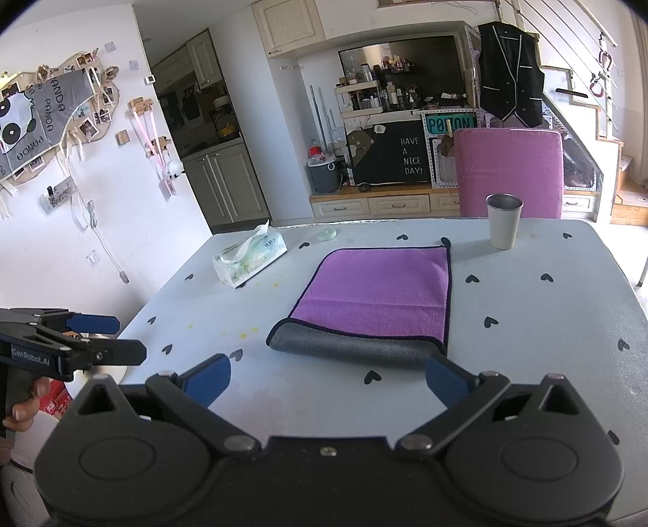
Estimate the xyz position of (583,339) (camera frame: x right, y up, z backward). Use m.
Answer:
(0.409, -0.096, -0.352)

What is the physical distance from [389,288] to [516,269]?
271mm

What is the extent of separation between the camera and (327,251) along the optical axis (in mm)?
750

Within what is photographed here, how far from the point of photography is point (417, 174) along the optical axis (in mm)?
2151

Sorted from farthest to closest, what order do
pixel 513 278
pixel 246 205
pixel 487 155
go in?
pixel 246 205, pixel 487 155, pixel 513 278

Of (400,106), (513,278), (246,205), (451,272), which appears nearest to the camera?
(513,278)

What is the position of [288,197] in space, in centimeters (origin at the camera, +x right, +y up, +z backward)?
(-37.2, 73.5, -258.0)

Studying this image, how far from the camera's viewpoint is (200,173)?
8.800ft

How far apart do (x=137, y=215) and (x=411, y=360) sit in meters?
1.265

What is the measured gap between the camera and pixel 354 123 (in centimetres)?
208.0

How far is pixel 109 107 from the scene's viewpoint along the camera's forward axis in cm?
86.7

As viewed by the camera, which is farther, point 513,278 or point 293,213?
point 293,213

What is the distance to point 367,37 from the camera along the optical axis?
1701 millimetres

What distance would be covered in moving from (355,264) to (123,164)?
3.646 ft

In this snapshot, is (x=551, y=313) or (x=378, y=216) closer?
(x=551, y=313)

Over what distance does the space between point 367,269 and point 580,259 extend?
49.0 cm

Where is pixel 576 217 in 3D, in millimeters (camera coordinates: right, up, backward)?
(2005, 518, -1802)

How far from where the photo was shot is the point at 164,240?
4.168ft

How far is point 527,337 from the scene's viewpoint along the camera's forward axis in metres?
0.398

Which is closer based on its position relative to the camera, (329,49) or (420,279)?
(420,279)

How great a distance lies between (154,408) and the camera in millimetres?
76

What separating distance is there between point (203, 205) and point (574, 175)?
3.468 metres

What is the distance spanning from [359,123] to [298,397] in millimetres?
2149
